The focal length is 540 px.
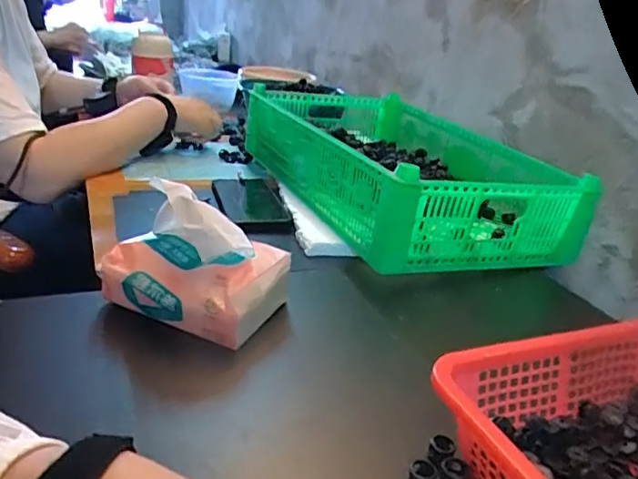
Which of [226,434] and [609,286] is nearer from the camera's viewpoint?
[226,434]

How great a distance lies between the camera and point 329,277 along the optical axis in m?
0.56

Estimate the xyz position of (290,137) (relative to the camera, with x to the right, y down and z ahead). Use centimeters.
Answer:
(-3.7, -13.6, 72.1)

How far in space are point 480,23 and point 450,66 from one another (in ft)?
0.38

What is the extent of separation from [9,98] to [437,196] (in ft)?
1.70

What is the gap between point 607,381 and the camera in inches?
15.34

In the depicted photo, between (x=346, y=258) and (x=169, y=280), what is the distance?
22.1 centimetres

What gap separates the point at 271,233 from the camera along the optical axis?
0.65 metres

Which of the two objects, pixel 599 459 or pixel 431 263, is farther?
pixel 431 263

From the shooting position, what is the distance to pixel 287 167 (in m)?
0.76

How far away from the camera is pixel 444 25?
0.99 metres

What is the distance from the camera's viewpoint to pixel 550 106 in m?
0.74

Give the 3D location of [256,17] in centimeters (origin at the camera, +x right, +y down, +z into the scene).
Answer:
(-23.6, -83.4, 204.9)

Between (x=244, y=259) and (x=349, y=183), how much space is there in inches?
8.45

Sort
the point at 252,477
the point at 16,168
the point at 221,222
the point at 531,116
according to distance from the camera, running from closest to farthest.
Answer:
the point at 252,477, the point at 221,222, the point at 16,168, the point at 531,116

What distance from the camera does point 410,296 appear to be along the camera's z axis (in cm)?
56.6

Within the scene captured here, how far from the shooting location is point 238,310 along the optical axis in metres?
0.43

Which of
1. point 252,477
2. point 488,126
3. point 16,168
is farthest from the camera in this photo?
point 488,126

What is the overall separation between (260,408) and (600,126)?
55.5 centimetres

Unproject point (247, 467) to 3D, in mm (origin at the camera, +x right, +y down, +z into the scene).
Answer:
(-45, 143, 341)

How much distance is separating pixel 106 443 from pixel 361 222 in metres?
0.41

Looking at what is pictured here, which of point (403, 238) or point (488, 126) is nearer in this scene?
point (403, 238)

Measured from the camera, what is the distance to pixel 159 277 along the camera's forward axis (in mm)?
449
